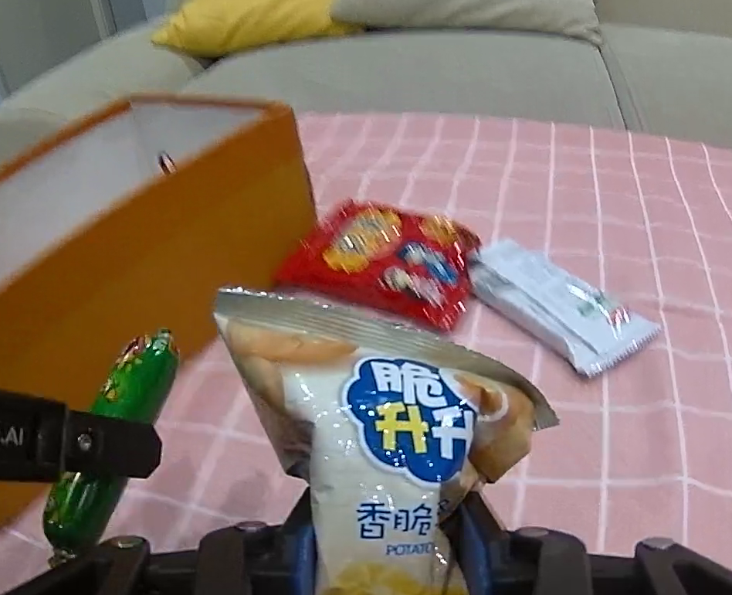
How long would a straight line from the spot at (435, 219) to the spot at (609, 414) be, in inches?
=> It's about 6.9 inches.
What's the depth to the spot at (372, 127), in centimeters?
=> That's 59.3 centimeters.
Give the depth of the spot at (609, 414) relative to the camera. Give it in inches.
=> About 10.5 inches.
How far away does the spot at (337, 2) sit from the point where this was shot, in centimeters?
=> About 90.8 centimeters from the camera.
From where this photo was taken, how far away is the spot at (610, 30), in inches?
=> It's 35.1 inches away.
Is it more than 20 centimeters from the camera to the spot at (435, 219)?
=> Yes
